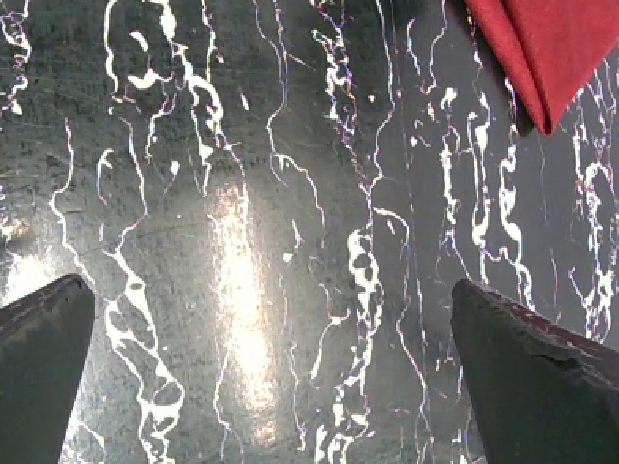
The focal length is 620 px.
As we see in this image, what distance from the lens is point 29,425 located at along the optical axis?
0.355ft

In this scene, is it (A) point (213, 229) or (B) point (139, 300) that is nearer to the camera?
(B) point (139, 300)

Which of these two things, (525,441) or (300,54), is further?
(300,54)

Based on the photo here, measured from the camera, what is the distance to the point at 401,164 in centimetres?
43.5

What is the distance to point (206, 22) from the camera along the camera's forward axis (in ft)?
1.100

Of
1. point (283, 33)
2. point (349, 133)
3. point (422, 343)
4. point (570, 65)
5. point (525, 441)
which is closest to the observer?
point (525, 441)

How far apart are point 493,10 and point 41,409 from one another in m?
0.459

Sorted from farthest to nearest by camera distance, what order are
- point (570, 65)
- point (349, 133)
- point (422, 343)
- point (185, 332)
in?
point (570, 65) → point (422, 343) → point (349, 133) → point (185, 332)

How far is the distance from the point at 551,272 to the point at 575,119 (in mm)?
147

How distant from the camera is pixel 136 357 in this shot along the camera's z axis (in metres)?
0.316

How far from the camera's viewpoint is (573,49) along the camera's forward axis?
0.562 m

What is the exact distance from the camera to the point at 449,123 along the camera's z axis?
1.531 feet

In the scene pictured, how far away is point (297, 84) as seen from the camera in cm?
37.6

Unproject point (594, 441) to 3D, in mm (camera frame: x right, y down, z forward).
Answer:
(40, 29, 88)

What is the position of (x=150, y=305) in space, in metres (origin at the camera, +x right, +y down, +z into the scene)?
(-0.083, 0.038, 0.320)

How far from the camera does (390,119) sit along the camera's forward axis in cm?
42.8

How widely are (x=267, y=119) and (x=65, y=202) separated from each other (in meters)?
0.129

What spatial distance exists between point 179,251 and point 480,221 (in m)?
0.263

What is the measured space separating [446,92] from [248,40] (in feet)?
0.577

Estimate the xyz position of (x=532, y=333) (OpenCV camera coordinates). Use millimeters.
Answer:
(39, 18, 109)

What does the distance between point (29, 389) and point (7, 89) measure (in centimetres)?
20.9

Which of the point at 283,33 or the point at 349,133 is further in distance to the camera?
the point at 349,133

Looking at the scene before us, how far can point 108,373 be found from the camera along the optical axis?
0.307 meters
